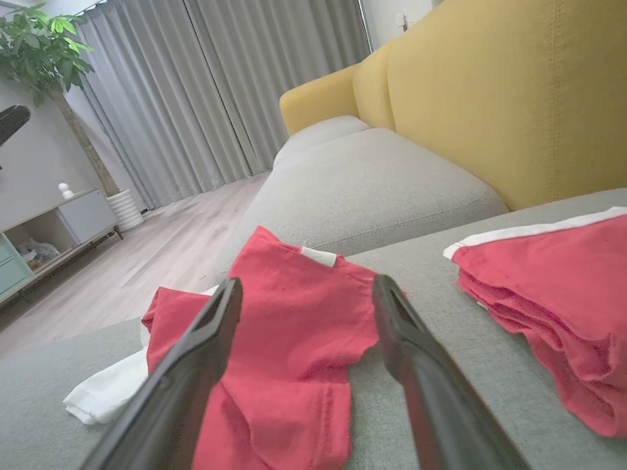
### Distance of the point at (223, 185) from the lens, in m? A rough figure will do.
3.7 metres

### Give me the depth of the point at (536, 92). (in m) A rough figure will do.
0.5 metres

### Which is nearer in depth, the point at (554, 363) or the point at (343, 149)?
the point at (554, 363)

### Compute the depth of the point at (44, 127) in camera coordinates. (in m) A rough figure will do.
2.8 metres

